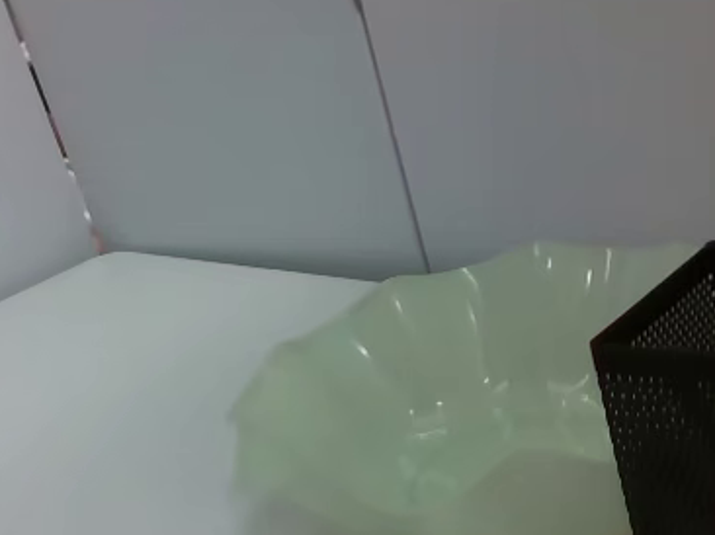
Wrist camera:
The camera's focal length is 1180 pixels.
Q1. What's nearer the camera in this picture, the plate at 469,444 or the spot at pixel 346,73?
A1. That's the plate at 469,444.

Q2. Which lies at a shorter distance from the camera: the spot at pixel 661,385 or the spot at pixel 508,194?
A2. The spot at pixel 661,385 sits closer.

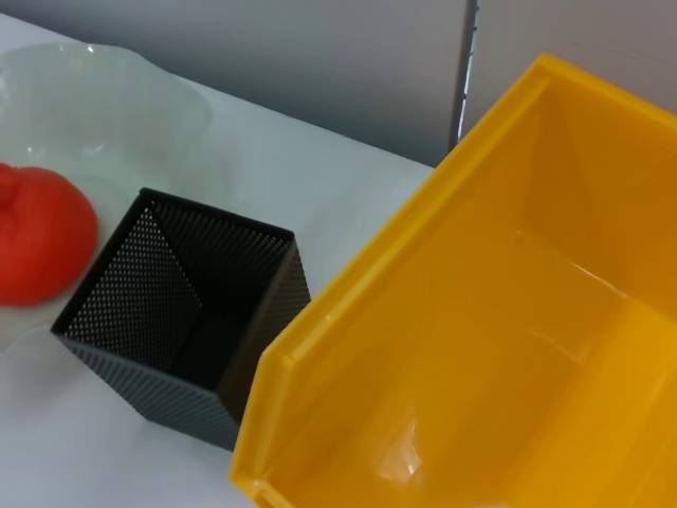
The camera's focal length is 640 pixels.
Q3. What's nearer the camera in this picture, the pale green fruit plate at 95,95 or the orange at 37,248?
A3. That's the orange.

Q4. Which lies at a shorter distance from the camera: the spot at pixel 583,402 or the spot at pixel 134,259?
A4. The spot at pixel 134,259 sits closer.

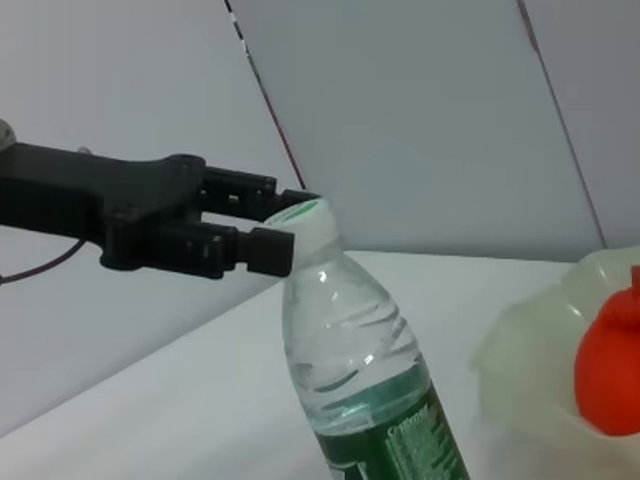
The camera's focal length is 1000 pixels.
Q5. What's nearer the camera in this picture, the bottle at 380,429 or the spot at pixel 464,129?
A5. That's the bottle at 380,429.

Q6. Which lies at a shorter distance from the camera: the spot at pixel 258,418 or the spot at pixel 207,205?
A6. The spot at pixel 207,205 sits closer.

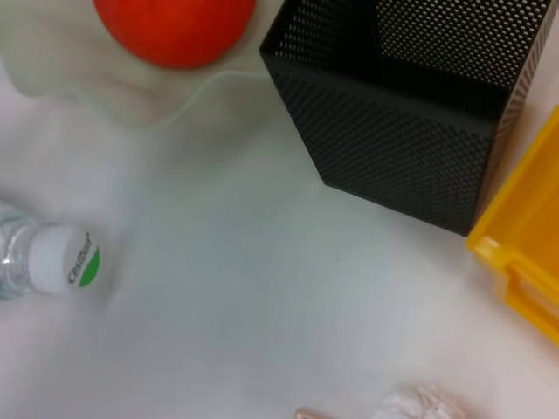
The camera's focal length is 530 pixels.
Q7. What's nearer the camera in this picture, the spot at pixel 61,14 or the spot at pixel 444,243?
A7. That's the spot at pixel 444,243.

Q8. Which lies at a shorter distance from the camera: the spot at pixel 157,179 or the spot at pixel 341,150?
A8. The spot at pixel 341,150 sits closer.

